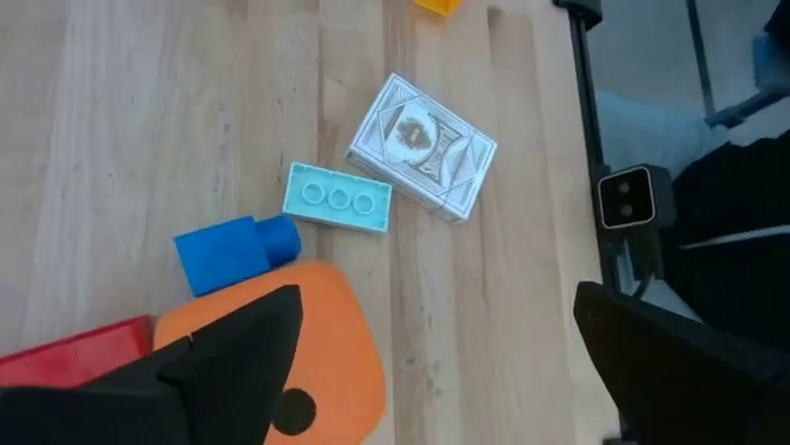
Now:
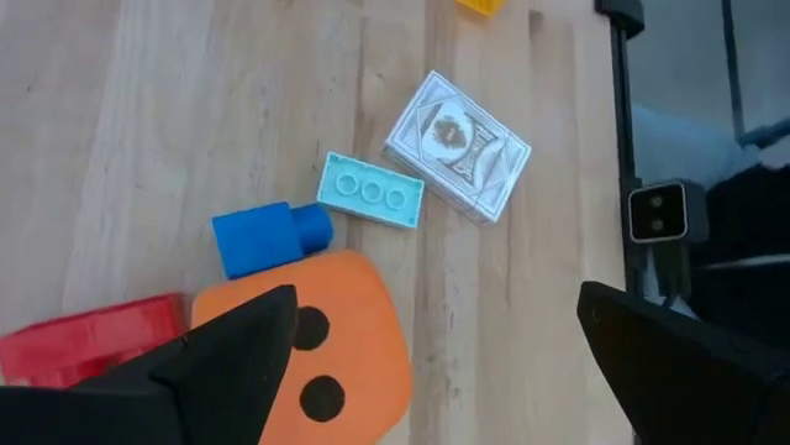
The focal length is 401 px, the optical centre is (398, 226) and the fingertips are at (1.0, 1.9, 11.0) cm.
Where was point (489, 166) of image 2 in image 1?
[455, 164]
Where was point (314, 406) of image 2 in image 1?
[285, 420]
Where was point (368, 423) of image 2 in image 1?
[342, 433]
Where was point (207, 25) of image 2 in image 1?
[159, 45]
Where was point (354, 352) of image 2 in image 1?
[326, 363]
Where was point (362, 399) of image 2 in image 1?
[334, 410]
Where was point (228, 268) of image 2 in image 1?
[195, 286]
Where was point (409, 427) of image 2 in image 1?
[393, 429]
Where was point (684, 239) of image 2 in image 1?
[653, 223]
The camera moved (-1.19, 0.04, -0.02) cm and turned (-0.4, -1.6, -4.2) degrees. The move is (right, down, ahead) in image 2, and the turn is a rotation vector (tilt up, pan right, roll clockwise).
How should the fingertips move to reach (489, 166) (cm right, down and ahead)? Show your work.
Same point in image 1: (455, 164)
Lens distortion: small
Corrected for the turn = (455, 164) rotated by (0.4, 1.6, 4.2) degrees = (471, 166)
Parallax in x = 471 − 489 = -18 px
Pixels from centre = 471 − 398 = 73 px
Depth = (focal length × move right − pixels from centre × move ahead) / parallax = (401 × (-1.19) − 73 × (-0.02)) / (-18) = (-477.19 − (-1.46)) / (-18) = -475.73 / (-18) = 26.4 cm
Right of the camera = (x − centre x) × depth / focal length = (489 − 398) × 26.4 / 401 = 6.0 cm
Down from the camera = (y − centre y) × depth / focal length = (166 − 226) × 26.4 / 401 = -4.0 cm
Offset = (right, down, depth) − fingertips = (6.0, -4.0, 26.4) − (1.0, 1.9, 11.0) = (5.0, -5.9, 15.4) cm
Would the fingertips close on that exact spot? no
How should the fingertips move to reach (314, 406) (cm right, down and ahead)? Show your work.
Same point in image 1: (285, 420)
Lens distortion: small
Corrected for the turn = (285, 420) rotated by (0.4, 1.6, 4.2) degrees = (284, 407)
Parallax in x = 284 − 314 = -30 px
Pixels from centre = 284 − 398 = -114 px
Depth = (focal length × move right − pixels from centre × move ahead) / parallax = (401 × (-1.19) − (-114) × (-0.02)) / (-30) = (-477.19 − 2.28) / (-30) = -479.47 / (-30) = 16.0 cm
Right of the camera = (x − centre x) × depth / focal length = (314 − 398) × 16.0 / 401 = -3.4 cm
Down from the camera = (y − centre y) × depth / focal length = (406 − 226) × 16.0 / 401 = 7.2 cm
Offset = (right, down, depth) − fingertips = (-3.4, 7.2, 16.0) − (1.0, 1.9, 11.0) = (-4.4, 5.3, 5.0) cm
Would the fingertips close on that exact spot? no
